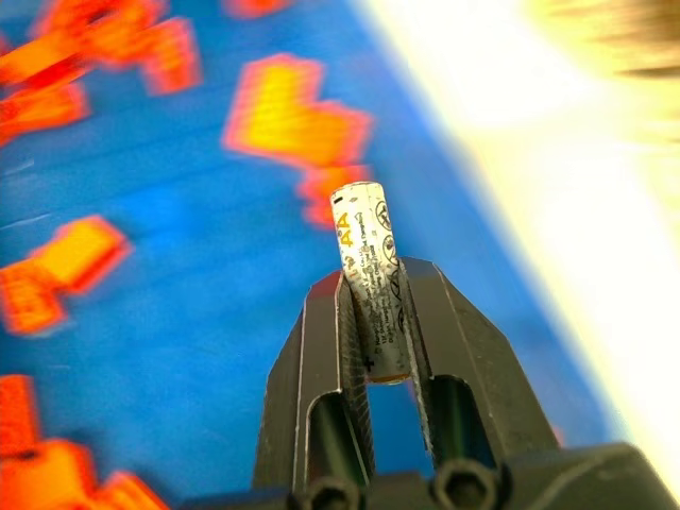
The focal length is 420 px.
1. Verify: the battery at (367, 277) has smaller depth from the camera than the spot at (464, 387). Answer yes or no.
no
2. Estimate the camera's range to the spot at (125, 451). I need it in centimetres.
17.2 centimetres
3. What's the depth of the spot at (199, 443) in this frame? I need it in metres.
0.180 metres
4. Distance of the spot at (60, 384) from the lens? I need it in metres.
0.174 metres
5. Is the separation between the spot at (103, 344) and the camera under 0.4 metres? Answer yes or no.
yes
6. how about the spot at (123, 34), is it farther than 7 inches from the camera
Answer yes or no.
yes
